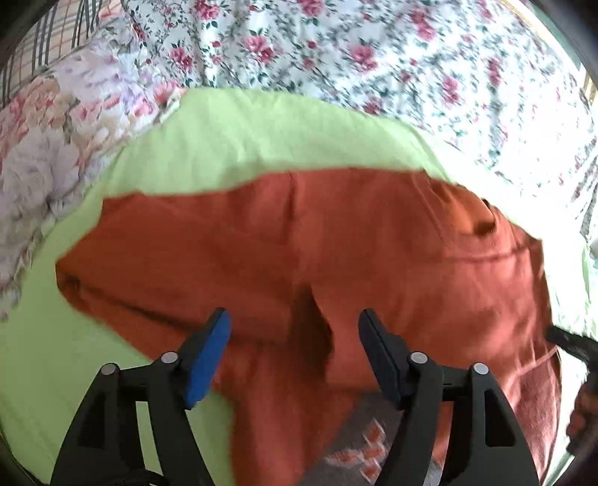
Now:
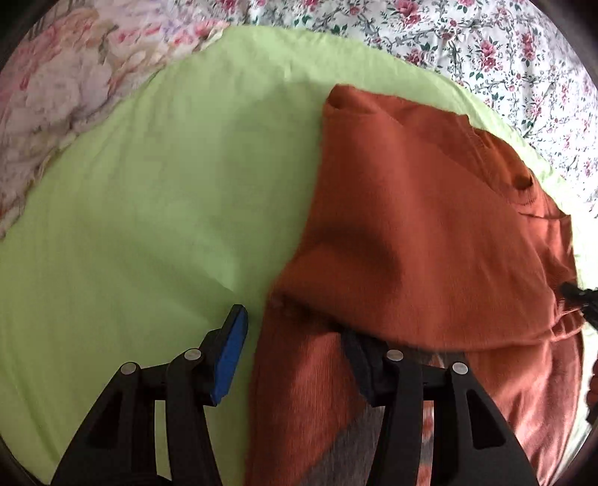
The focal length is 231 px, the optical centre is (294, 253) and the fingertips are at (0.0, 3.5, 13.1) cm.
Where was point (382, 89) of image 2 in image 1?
[338, 157]
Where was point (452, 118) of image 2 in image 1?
[408, 179]
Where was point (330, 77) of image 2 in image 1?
[285, 150]
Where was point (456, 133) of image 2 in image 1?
[411, 197]
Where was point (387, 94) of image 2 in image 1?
[341, 168]
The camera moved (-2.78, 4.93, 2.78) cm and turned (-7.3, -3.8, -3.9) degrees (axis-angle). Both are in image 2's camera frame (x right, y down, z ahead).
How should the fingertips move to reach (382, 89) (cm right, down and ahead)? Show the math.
Match in image 1: (338, 157)
Lens distortion: too large to triangulate
Estimated depth ≈ 20.6 cm
Right of the camera ≈ 10.3 cm
Down from the camera ≈ -19.3 cm
From the fingertips = (right, down, depth) - fingertips = (10.3, -19.3, 20.6) - (0.0, 3.5, 13.1) = (10.3, -22.8, 7.5) cm
Between the fingers? no
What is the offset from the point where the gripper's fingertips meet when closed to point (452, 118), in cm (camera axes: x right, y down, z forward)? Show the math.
Match in image 1: (408, 179)
Lens distortion: too large to triangulate
Estimated depth ≈ 18.5 cm
Right of the camera ≈ 18.0 cm
Down from the camera ≈ -15.5 cm
From the fingertips = (right, down, depth) - fingertips = (18.0, -15.5, 18.5) - (0.0, 3.5, 13.1) = (18.0, -19.0, 5.4) cm
Between the fingers? no
